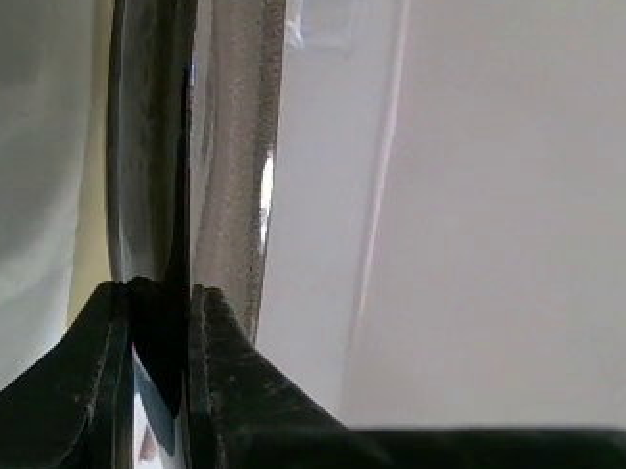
The surface at <300, 285> and the surface at <385, 143> are 17.5 cm apart.
The surface at <619, 158> lies at a distance from the surface at <102, 446> of about 75.5 cm.
Looking through the camera, the surface at <619, 158> is about 75.6 cm away.
Looking at the surface at <385, 143> and the surface at <102, 446>, what sits nearer the lens is the surface at <102, 446>.
The surface at <300, 285> sits deeper in the scene than the surface at <39, 345>, by 51.9 cm.
The surface at <66, 235> has a depth from the camera of 30.6 cm.
The depth of the surface at <83, 27> is 27.8 cm.
The segment joining the surface at <39, 345> and the surface at <83, 27> has a length of 13.1 cm.
